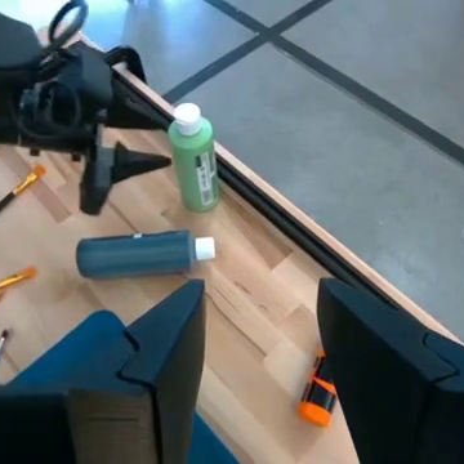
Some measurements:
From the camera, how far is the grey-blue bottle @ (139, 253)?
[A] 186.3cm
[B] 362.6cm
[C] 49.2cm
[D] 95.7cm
C
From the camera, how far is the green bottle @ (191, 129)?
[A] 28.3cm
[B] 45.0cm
B
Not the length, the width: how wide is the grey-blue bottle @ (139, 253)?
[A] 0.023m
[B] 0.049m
B
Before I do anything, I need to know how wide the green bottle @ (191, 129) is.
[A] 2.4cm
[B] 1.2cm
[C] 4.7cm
C
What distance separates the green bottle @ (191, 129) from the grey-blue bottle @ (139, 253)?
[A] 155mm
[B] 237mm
A
